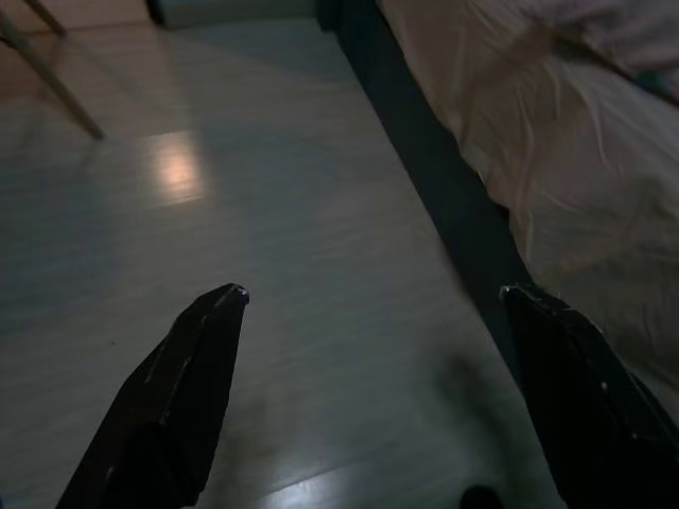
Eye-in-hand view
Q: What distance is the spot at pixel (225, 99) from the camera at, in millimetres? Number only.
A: 927
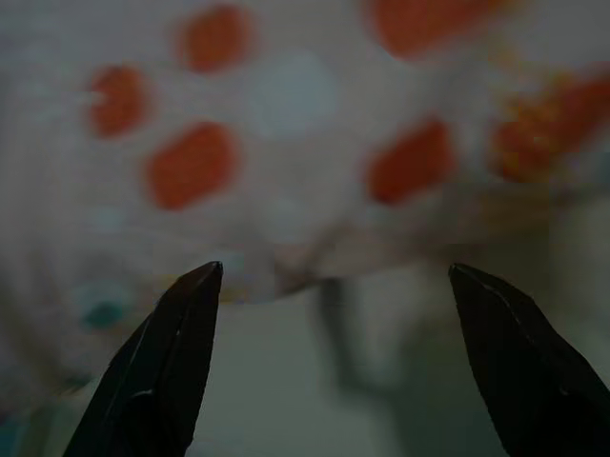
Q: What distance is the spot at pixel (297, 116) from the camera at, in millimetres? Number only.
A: 118
